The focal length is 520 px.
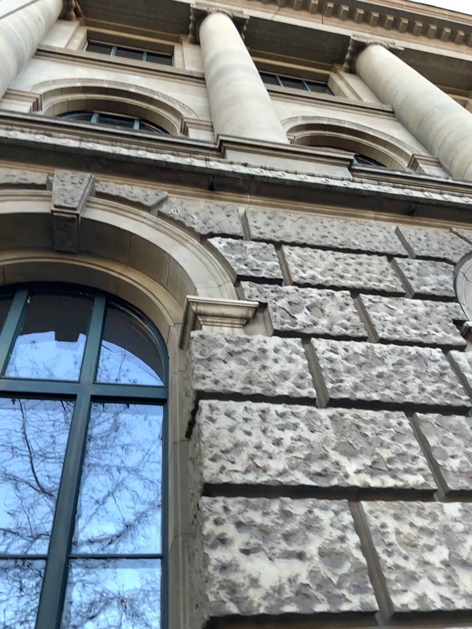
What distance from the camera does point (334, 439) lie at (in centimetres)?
246

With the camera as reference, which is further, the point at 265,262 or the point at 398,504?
the point at 265,262

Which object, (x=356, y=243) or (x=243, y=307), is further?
(x=356, y=243)

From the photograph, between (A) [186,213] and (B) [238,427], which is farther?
(A) [186,213]

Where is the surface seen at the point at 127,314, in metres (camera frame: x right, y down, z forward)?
(-0.87, 0.05, 4.24)

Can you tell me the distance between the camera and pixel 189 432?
244 centimetres

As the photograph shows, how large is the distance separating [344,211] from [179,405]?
7.83 feet

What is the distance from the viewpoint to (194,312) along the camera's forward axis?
3096mm

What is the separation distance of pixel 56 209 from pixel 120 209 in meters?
0.45

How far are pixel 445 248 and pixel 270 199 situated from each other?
1.46 meters

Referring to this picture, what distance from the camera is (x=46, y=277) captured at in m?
3.74

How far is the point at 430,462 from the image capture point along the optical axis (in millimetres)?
2484

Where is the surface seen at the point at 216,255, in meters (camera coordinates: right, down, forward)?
(-0.13, -0.36, 3.54)

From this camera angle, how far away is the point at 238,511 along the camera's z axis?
6.79 ft

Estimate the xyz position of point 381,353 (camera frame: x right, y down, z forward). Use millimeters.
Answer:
(847, 263, 3029)

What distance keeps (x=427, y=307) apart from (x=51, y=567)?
2.68 m

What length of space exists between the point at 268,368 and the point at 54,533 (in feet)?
4.33

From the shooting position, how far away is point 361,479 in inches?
92.0

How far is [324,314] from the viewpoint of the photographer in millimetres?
3234

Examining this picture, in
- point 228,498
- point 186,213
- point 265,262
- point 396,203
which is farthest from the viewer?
point 396,203

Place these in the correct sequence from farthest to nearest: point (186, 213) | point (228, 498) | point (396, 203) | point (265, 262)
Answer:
point (396, 203) > point (186, 213) > point (265, 262) > point (228, 498)

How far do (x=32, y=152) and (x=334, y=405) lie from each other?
3071mm

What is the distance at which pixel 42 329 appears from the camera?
4.41 meters
